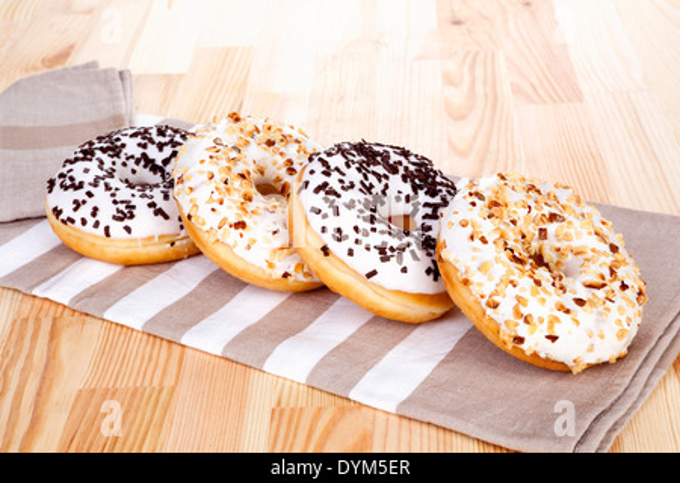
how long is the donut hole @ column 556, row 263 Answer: 22 millimetres
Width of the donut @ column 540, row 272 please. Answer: 86 millimetres
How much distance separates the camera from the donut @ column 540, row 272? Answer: 468 millimetres
